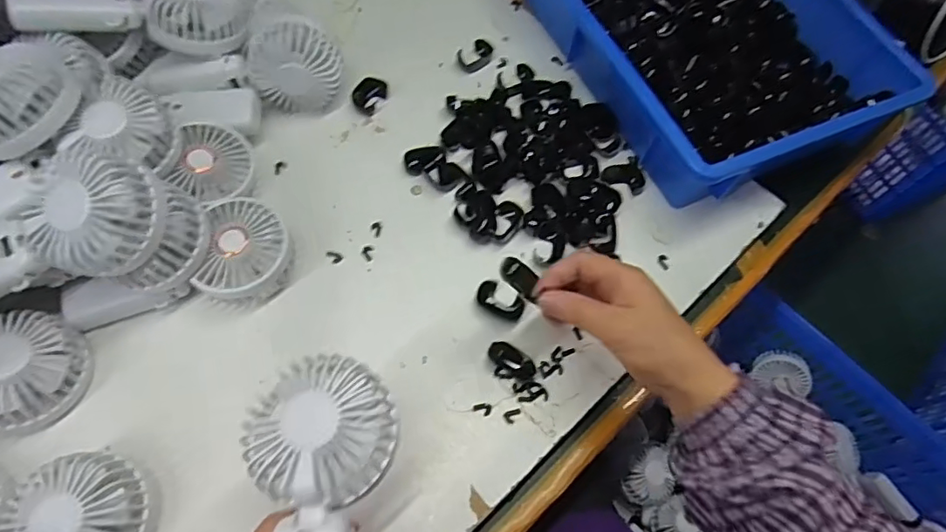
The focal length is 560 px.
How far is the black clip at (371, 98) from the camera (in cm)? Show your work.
Edges: (384, 81), (358, 111)
Actual size ≈ 4.1 cm
Size in the image = √((384 − 358)² + (111 − 81)²) = 40 px
Depth = focal length × actual size / size in the image = 560 × 4.1 / 40 = 57.4 cm
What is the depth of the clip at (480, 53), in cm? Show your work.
Edges: (458, 66), (493, 46)
Actual size ≈ 4.6 cm
Size in the image = √((493 − 458)² + (66 − 46)²) = 40 px
Depth = focal length × actual size / size in the image = 560 × 4.6 / 40 = 64.4 cm
